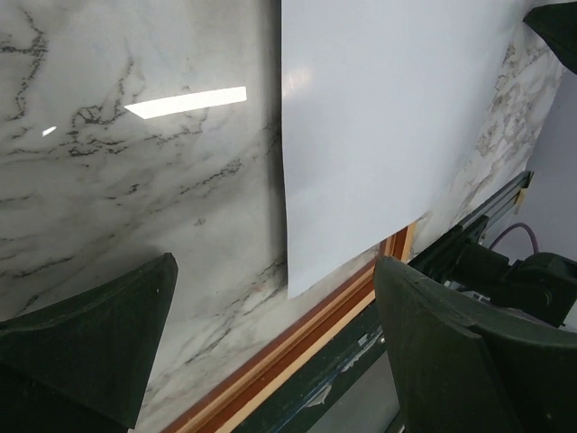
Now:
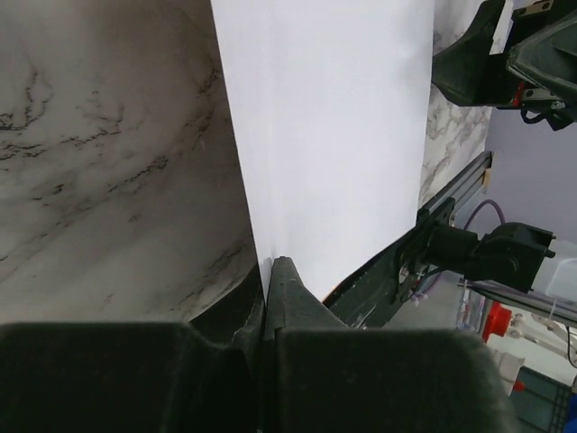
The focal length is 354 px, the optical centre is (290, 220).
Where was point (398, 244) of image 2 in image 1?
[428, 259]
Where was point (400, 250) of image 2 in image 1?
[429, 265]
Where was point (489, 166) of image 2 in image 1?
[525, 186]
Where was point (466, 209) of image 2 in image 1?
[496, 228]
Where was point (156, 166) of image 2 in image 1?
[229, 170]
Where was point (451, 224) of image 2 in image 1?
[480, 242]
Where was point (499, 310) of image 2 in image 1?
hidden
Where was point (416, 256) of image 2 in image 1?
[444, 272]
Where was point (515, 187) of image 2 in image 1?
[549, 211]
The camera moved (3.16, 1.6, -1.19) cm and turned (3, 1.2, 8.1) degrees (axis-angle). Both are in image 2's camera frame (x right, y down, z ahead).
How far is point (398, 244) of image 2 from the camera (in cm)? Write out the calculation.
In image 1: (428, 259)
Lens distortion: small
Corrected for the turn = (428, 259) rotated by (-3, -1.2, -8.1) degrees = (426, 258)
Shift in x = 426 - 398 = 28 px
Pixels from centre = 426 - 290 = 136 px
Depth = (focal length × move right - pixels from centre × move ahead) / shift = (354 × 3.16 - 136 × (-1.19)) / 28 = (1118.64 - (-161.84)) / 28 = 1280.48 / 28 = 45.7 cm
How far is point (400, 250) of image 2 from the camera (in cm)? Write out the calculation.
In image 1: (429, 265)
Lens distortion: small
Corrected for the turn = (429, 265) rotated by (-3, -1.2, -8.1) degrees = (428, 264)
Shift in x = 428 - 400 = 28 px
Pixels from centre = 428 - 290 = 138 px
Depth = (focal length × move right - pixels from centre × move ahead) / shift = (354 × 3.16 - 138 × (-1.19)) / 28 = (1118.64 - (-164.22)) / 28 = 1282.86 / 28 = 45.8 cm
